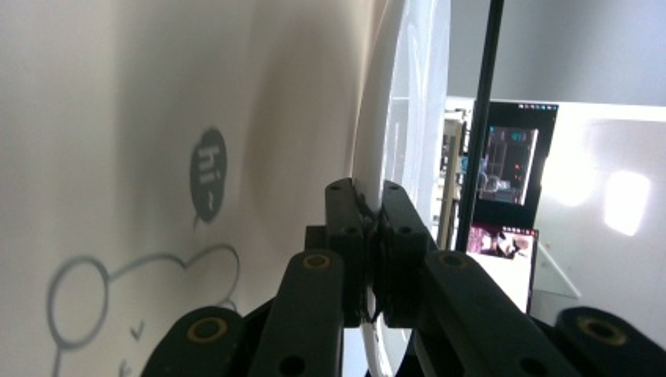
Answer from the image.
Which is farther from the spot the photo was taken from, the surface at [278, 192] or the surface at [156, 219]?
the surface at [278, 192]
Out of the surface at [385, 62] and the surface at [589, 65], which is closer in?
the surface at [385, 62]
Let me know the depth of the surface at [476, 289]. (in centimeters)
6.1 cm
How far apart are the surface at [87, 117] and the surface at [156, 219] in real space, point to point, in centimeters?
3.2 cm
Tell me the distance between the surface at [385, 62] and the surface at [589, 65]. (in centimeters)
176.2 cm
How far is the surface at [87, 117] from me, looking through this camera, in centimeters?
7.5 cm
